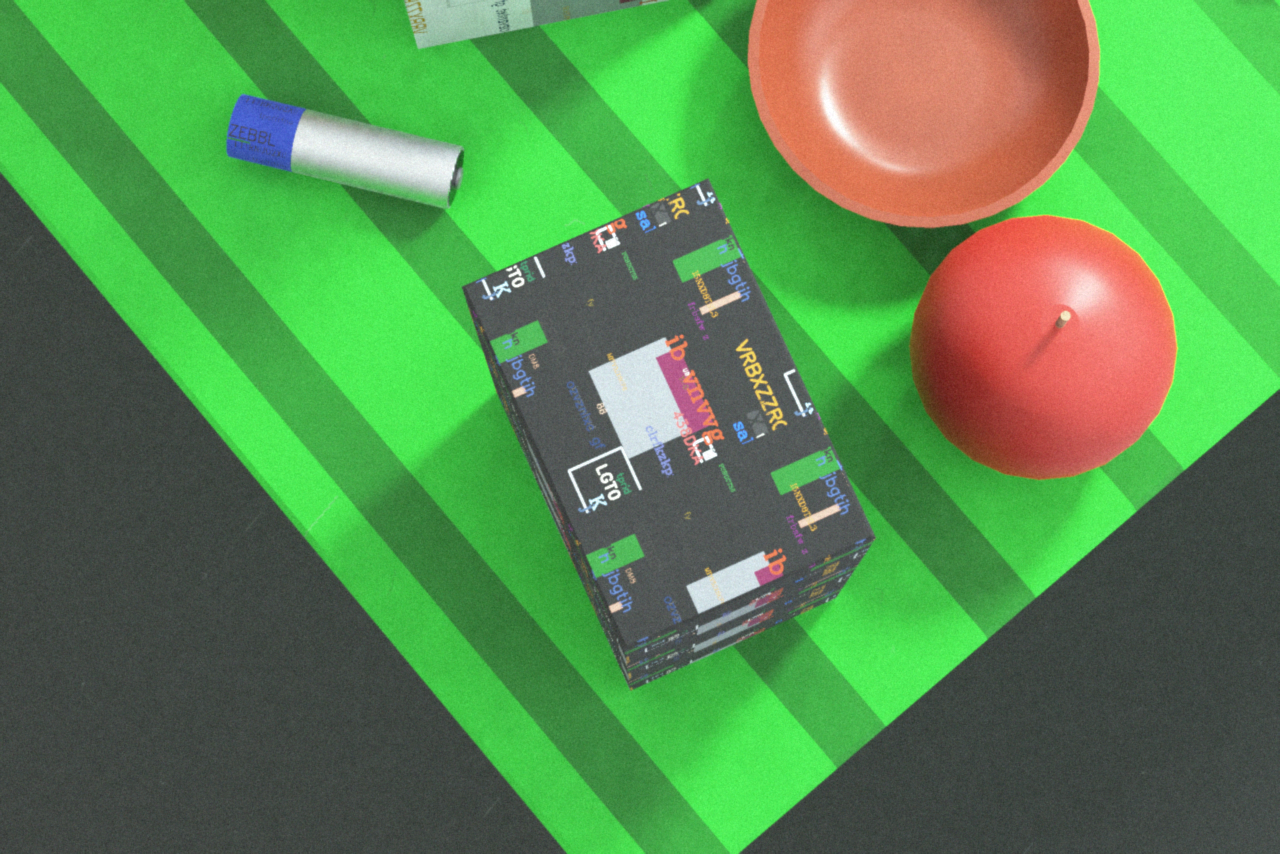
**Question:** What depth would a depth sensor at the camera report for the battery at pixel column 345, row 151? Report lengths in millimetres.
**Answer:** ~780 millimetres.

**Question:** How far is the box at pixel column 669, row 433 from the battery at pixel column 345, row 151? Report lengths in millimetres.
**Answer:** ~184 millimetres.

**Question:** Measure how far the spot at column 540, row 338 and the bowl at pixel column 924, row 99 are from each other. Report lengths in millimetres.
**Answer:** ~199 millimetres.

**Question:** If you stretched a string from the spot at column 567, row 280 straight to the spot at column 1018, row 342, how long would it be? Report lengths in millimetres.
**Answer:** ~140 millimetres.

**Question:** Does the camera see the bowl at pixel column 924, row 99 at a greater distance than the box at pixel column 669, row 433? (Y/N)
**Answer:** Y.

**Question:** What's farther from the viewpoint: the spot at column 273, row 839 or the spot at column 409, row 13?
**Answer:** The spot at column 273, row 839.

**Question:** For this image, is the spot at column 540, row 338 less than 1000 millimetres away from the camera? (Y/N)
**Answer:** Y.

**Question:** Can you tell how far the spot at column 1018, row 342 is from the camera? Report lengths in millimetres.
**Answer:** ~723 millimetres.

